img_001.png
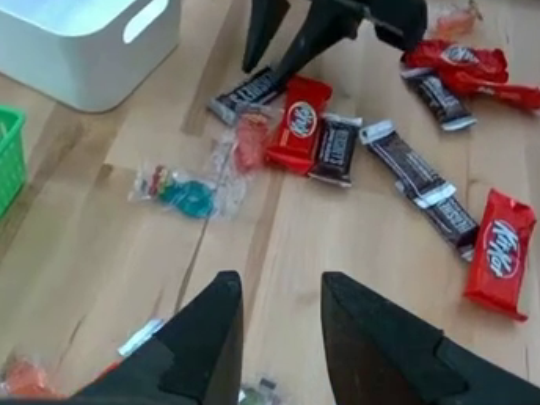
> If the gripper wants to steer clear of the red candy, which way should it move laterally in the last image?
left
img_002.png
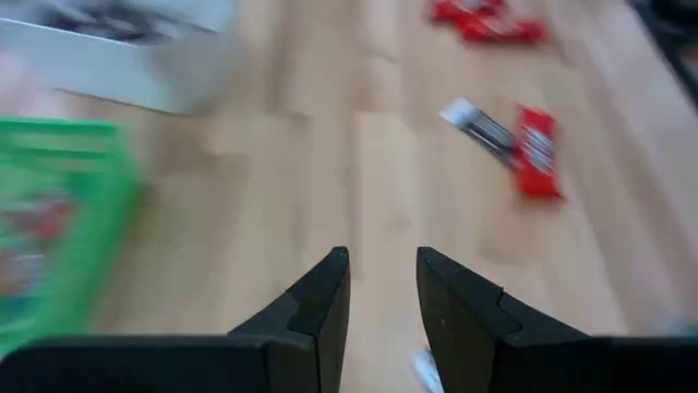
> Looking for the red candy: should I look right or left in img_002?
right
